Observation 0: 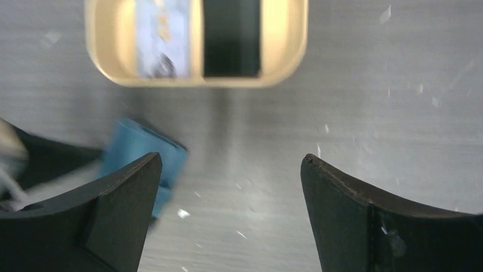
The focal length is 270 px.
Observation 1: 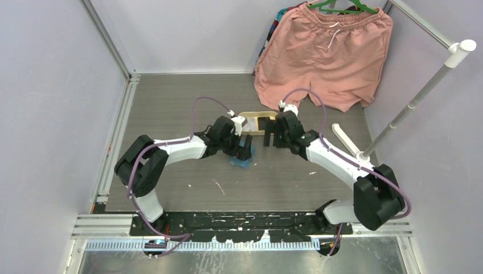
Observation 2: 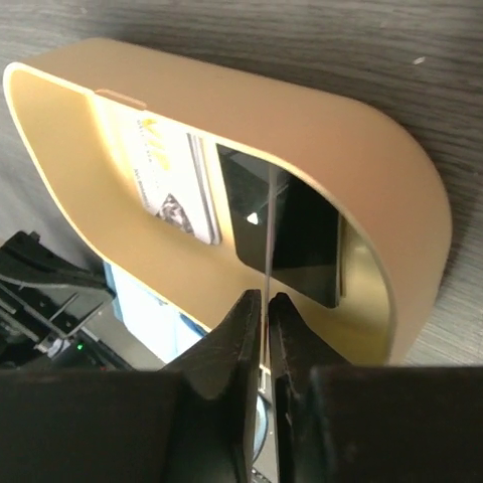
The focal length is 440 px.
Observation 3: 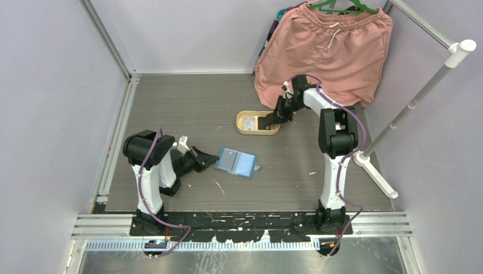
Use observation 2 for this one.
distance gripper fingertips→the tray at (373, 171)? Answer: The gap is 6.6 cm.
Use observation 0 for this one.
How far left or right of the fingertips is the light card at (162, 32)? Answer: 6.9 cm to the left to line up with the light card at (162, 32).
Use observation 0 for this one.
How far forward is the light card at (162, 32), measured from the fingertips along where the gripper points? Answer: Approximately 16.4 cm.
